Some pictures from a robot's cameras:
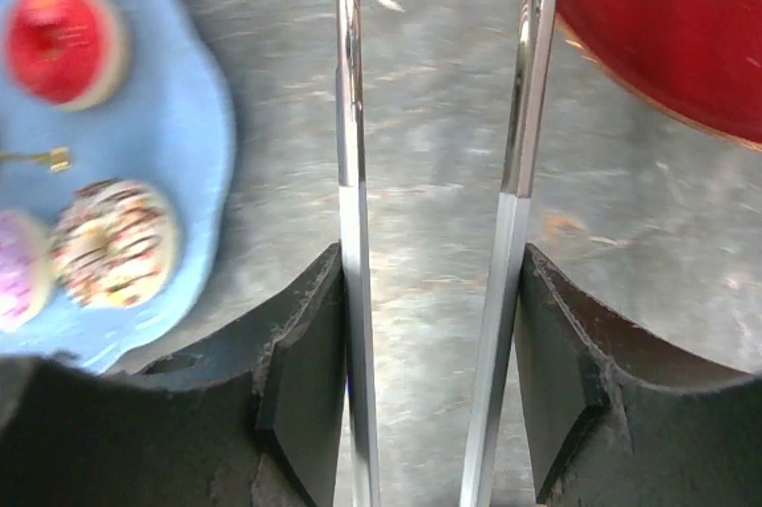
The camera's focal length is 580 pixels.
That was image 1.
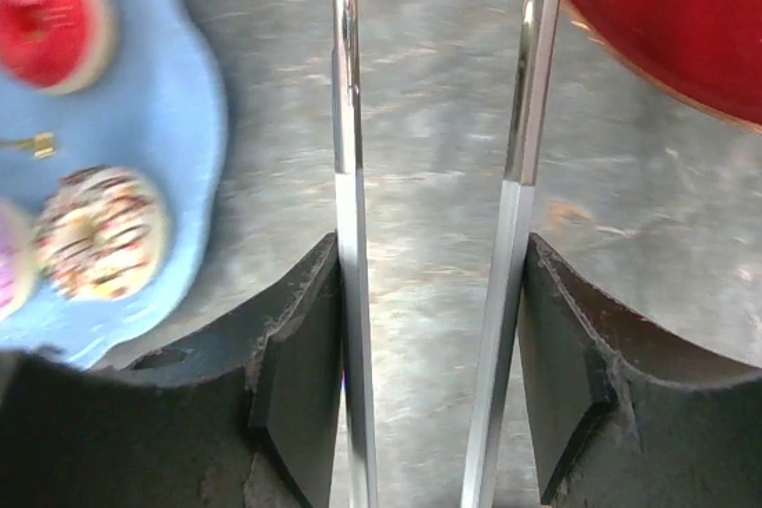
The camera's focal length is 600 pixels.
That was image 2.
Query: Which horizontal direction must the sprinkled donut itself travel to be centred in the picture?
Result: right
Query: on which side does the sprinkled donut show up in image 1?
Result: left
